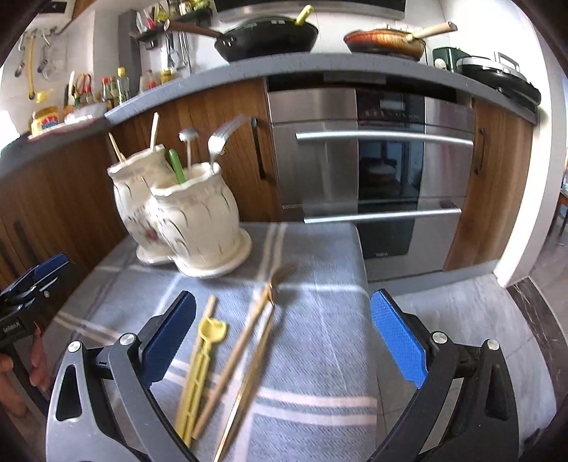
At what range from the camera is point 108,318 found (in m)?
0.197

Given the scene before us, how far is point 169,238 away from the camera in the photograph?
0.673 ft

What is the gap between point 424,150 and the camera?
45.4 centimetres

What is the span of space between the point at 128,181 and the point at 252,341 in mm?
218

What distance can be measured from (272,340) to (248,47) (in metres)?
0.727

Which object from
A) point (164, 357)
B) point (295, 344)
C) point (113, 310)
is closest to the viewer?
point (164, 357)

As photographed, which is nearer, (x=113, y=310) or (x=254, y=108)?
(x=113, y=310)

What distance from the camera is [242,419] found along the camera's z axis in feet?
0.370

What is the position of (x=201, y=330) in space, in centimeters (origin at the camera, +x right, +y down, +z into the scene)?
(-7.5, 9.1, 18.0)

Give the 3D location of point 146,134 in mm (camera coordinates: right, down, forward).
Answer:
(-360, -262, 457)

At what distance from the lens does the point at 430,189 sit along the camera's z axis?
1.684 ft

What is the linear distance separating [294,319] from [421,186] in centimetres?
54.3

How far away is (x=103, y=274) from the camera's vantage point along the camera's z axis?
0.889 feet

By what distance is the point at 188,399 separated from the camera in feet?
0.403

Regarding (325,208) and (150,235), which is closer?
(150,235)

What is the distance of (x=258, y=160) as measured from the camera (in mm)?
486

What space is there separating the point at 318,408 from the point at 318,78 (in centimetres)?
65.2

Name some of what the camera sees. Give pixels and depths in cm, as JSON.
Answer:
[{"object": "yellow plastic utensil", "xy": [203, 362], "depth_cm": 15.5}, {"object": "wooden chopstick", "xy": [231, 359], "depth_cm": 15.8}, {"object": "gold fork", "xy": [269, 319], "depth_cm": 19.1}, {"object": "oven", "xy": [372, 160], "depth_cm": 48.9}, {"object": "holder", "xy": [199, 220], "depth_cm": 19.8}]
